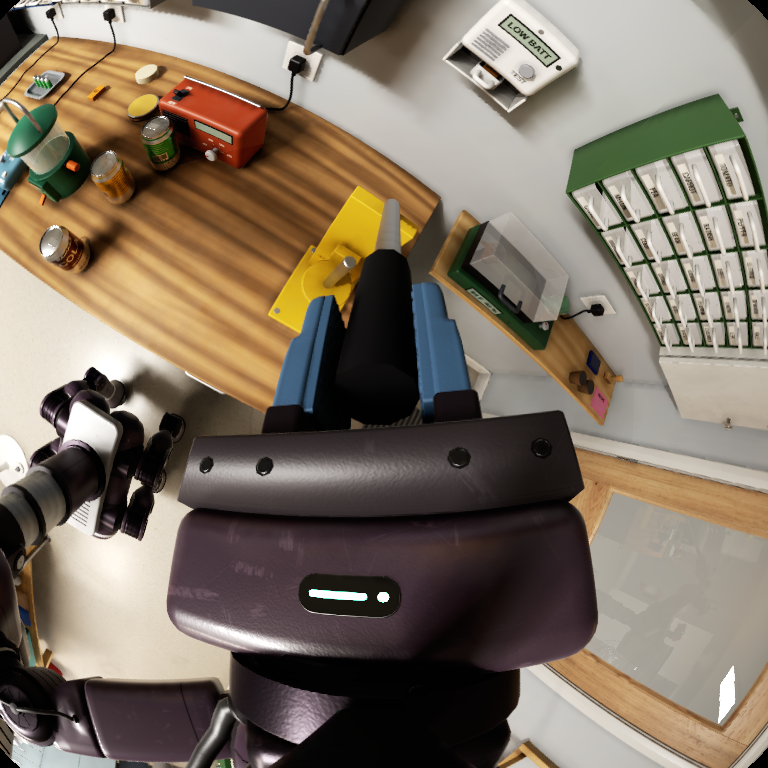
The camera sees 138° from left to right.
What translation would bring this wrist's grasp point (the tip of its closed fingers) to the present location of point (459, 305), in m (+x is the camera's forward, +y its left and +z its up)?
(1.094, -0.302, 0.289)

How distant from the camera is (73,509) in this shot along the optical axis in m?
0.480

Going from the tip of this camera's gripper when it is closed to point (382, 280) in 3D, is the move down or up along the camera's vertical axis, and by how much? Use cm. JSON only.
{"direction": "up", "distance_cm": 2.0}

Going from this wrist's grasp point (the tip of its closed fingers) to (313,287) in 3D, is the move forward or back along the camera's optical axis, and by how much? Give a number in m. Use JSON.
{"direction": "forward", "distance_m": 0.332}

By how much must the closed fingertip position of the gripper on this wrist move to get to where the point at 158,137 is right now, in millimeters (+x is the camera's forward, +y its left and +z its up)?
(208, 393, 407)

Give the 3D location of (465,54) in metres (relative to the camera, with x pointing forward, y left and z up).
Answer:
(0.293, -0.127, 0.512)

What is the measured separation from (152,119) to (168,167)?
4.67 inches

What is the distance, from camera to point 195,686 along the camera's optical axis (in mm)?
186

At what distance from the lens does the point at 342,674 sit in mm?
38

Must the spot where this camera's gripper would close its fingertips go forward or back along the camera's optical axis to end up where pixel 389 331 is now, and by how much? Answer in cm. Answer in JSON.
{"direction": "back", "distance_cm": 2.6}

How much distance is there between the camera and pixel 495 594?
0.044 meters

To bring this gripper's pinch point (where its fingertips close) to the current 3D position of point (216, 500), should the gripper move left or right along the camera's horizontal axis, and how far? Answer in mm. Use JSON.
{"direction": "left", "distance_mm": 38}

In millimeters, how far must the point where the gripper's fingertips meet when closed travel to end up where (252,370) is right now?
493

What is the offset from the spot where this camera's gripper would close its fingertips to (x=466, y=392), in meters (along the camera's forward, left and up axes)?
(-0.051, -0.022, -0.026)

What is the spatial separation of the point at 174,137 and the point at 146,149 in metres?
0.058

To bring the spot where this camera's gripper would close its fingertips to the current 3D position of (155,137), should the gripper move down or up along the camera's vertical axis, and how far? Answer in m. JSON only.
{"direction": "up", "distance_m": 0.405}

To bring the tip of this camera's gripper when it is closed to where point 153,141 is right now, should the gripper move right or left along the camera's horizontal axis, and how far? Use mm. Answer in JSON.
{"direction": "left", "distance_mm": 404}

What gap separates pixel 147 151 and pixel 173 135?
0.058 metres

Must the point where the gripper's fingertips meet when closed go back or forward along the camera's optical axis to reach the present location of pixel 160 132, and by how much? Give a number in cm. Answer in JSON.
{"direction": "forward", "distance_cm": 20.6}

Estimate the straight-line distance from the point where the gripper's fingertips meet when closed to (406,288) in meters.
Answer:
0.022
